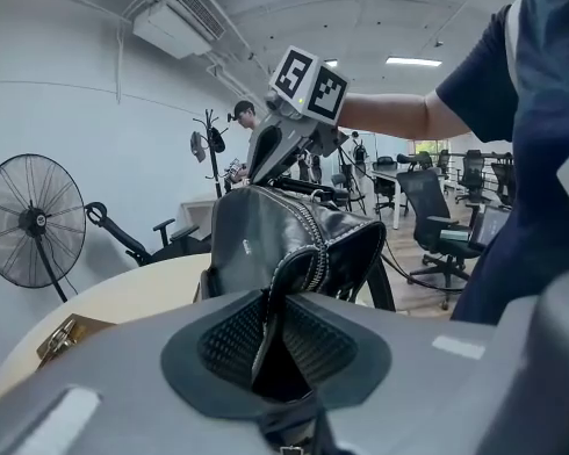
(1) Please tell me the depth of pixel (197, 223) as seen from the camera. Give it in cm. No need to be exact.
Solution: About 244 centimetres
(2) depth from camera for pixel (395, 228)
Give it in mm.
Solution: About 2603 millimetres
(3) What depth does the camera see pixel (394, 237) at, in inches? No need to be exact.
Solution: About 93 inches
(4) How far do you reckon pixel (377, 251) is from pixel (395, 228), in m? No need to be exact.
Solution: About 3.00 metres
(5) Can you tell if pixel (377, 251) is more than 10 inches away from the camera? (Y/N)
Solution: N
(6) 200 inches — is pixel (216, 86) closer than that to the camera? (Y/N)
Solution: Y
